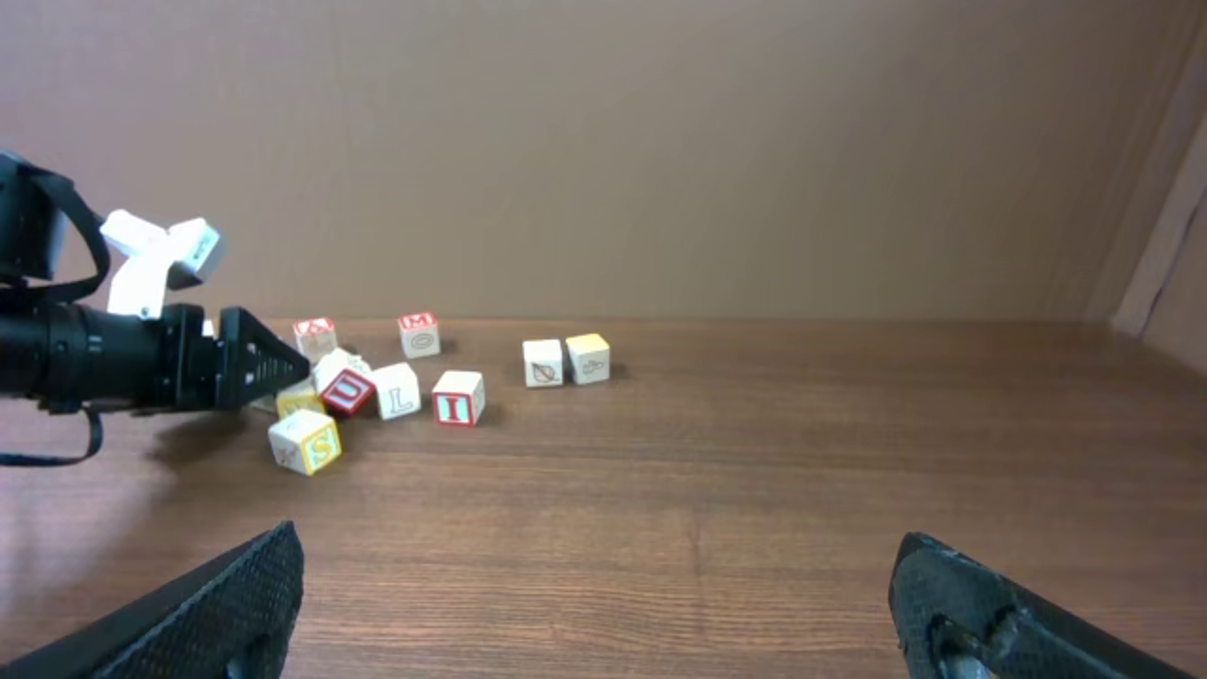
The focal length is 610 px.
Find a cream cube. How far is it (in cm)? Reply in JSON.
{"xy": [542, 349], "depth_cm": 50.5}
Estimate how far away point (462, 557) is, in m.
0.340
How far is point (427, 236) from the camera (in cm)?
60.4
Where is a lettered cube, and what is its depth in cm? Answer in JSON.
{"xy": [304, 436], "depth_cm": 39.2}
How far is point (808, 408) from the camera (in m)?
0.483
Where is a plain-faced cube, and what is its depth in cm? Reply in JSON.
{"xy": [589, 349], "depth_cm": 50.6}
